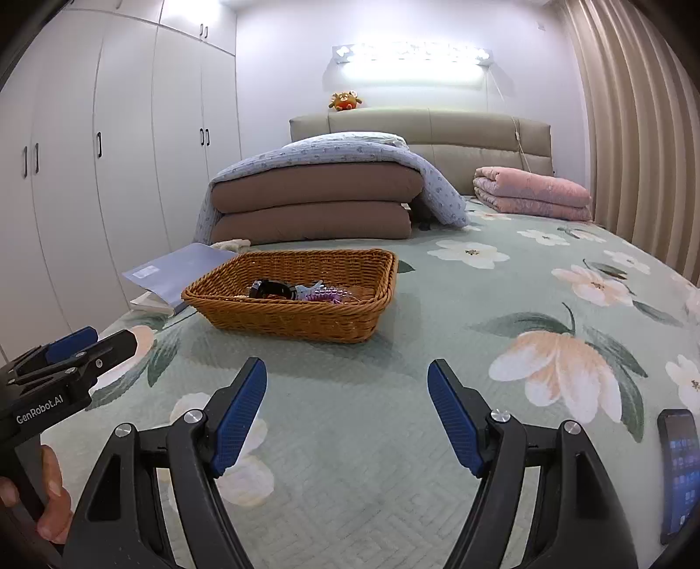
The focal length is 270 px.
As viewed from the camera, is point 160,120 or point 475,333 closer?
point 475,333

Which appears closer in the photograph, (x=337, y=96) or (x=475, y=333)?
(x=475, y=333)

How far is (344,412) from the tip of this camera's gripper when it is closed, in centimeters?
11.5

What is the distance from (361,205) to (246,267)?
1.234 feet

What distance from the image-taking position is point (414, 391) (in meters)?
0.234

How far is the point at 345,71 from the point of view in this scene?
148.0 cm

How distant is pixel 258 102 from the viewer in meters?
1.657

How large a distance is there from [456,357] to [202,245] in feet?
2.082

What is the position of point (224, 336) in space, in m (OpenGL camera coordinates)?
(-0.171, -0.061, -0.338)

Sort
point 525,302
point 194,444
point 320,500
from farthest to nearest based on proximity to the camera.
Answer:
point 525,302, point 320,500, point 194,444

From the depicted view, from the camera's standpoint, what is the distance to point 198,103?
124.7 centimetres

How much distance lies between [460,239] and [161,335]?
28.22 inches

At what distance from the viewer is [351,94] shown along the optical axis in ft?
4.978

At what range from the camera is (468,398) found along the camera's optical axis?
0.084 metres

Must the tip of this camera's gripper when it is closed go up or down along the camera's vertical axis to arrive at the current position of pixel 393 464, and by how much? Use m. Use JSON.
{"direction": "down", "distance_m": 0.092}

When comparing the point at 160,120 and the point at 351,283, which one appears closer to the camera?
the point at 351,283

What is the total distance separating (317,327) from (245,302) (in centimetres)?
8.7

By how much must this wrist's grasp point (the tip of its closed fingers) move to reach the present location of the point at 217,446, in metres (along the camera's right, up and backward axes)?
(-0.041, -0.010, 0.065)

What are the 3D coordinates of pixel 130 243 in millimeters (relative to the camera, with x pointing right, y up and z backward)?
(-1050, 234, -964)

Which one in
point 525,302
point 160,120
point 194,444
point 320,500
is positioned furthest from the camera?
point 160,120

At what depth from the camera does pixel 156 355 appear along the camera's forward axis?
0.297 m

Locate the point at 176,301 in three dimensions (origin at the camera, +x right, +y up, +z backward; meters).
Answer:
(-0.308, -0.017, -0.410)

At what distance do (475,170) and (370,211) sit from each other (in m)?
1.206

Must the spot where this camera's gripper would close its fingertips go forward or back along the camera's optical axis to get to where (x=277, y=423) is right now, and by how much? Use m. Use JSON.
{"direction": "forward", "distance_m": 0.082}

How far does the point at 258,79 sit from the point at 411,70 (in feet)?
3.906

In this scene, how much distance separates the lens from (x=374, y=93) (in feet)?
5.021

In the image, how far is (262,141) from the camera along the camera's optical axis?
70.85 inches
